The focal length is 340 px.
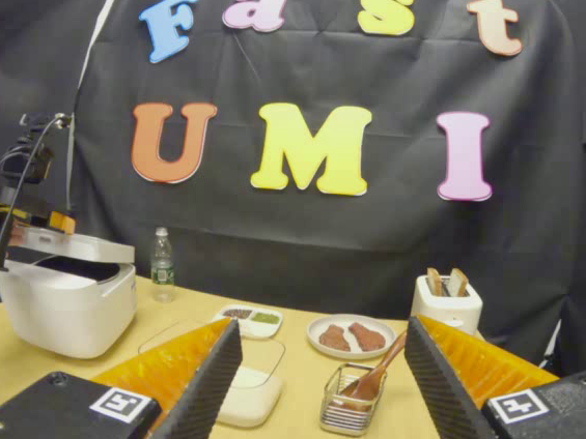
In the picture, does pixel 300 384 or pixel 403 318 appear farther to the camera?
pixel 403 318

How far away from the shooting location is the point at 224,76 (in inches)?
39.77

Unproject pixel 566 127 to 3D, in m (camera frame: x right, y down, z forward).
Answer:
(0.922, -0.333, 0.792)

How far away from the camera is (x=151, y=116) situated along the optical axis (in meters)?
1.01

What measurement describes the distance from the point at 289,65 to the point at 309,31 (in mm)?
170

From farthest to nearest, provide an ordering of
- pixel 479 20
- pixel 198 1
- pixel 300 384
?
pixel 198 1 → pixel 479 20 → pixel 300 384

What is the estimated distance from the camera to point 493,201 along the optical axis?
88.4cm

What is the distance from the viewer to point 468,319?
567 mm

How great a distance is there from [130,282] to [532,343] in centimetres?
129.5

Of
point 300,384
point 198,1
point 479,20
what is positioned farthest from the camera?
point 198,1

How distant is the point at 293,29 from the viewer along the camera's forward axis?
0.97 meters

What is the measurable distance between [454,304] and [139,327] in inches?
27.49

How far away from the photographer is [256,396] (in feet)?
1.56

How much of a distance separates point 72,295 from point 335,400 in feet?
1.49

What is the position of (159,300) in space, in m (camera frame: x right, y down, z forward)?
(-0.380, 0.266, 0.861)

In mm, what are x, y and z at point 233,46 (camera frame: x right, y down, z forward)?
(-223, -683, 1001)

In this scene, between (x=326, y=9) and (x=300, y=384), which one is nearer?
(x=300, y=384)

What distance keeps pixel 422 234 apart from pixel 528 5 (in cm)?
115.6

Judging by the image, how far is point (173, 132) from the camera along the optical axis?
1.02 metres

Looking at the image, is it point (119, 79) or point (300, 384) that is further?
point (119, 79)

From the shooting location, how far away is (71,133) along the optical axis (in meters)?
0.98

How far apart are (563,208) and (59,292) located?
1.34 metres

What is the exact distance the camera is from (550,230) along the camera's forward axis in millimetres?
839
